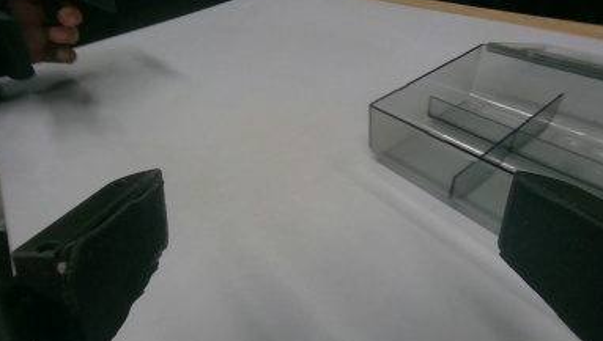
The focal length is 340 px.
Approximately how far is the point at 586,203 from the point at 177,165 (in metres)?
0.24

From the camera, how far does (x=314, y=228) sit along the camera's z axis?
7.70 inches

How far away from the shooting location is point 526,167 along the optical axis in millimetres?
205

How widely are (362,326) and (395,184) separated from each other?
93 mm

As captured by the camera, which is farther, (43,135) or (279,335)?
(43,135)

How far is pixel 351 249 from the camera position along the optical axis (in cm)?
18.3

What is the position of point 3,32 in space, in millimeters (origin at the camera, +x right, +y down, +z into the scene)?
(-214, -100, 239)

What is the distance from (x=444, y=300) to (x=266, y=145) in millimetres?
159

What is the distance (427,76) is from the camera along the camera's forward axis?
0.23m

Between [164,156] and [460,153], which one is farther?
[164,156]

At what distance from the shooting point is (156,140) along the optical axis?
0.28 meters

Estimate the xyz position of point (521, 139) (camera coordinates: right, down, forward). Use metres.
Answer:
(0.138, -0.020, 0.215)

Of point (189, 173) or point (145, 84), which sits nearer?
point (189, 173)

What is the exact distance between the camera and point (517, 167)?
0.21m

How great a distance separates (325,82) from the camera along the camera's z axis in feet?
1.07

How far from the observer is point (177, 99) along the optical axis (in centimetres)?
33.0

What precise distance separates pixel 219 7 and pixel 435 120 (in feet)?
1.51
